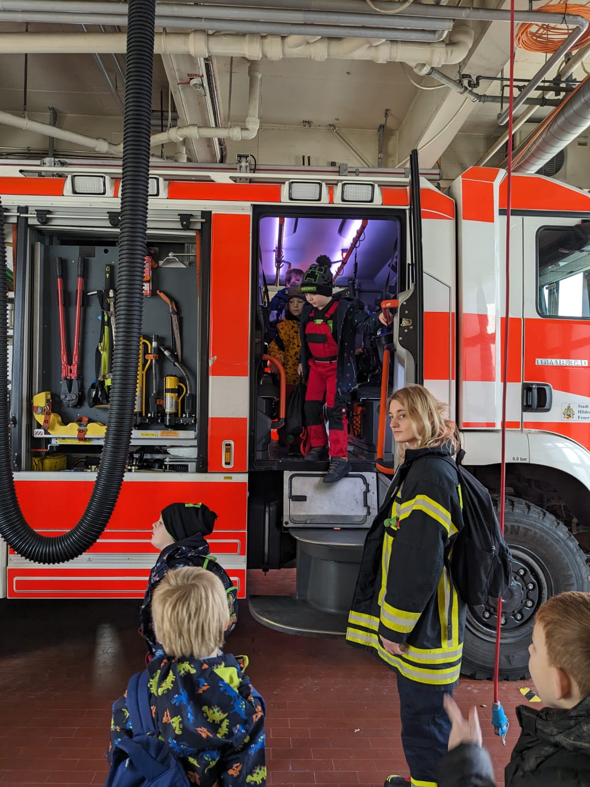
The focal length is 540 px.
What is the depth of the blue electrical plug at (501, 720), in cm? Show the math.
Edges: (491, 704), (505, 745)
Actual size ≈ 17.7 cm
Size in pixels = sqrt((505 - 491)^2 + (745 - 704)^2) = 43 px
Depth = focal length * actual size / size in pixels = 540 * 17.7 / 43 = 222.3 cm
